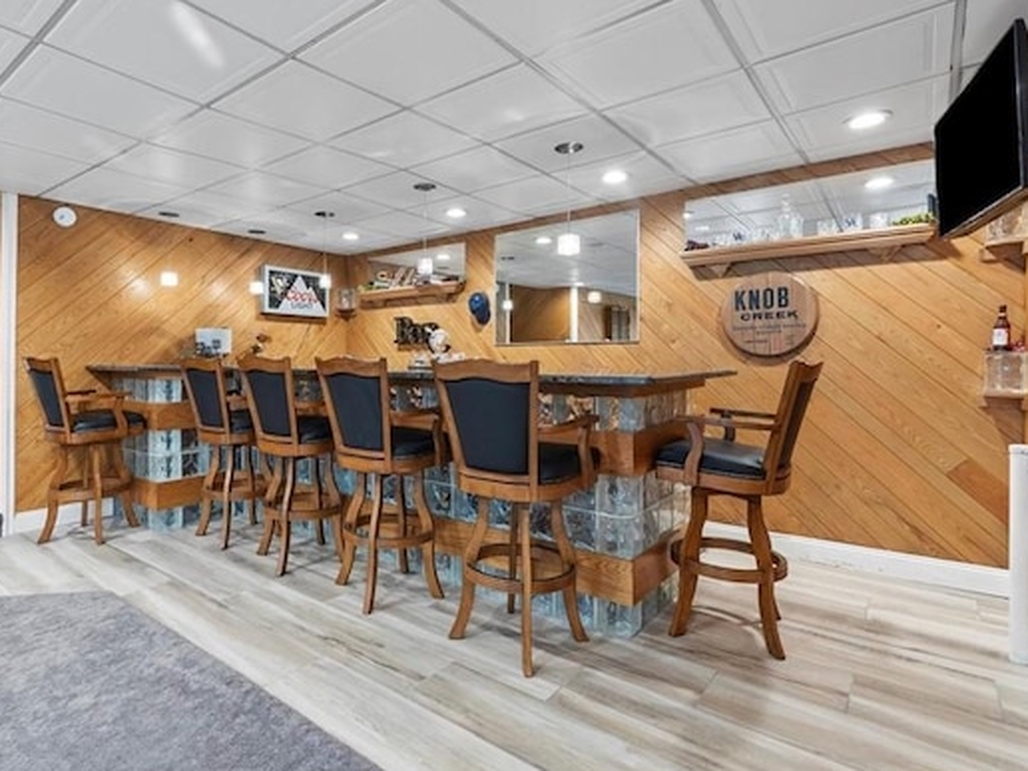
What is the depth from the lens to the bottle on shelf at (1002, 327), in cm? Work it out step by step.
Edge pixels: (1001, 304), (1000, 351)
Real size across the view ≈ 23.5 cm
Size in pixels = √((1001 - 1000)² + (351 - 304)²) = 47 px
Focal length ≈ 580 px
Distance from the camera = focal length · real size / size in pixels = 580 · 23.5 / 47 = 290.0 cm
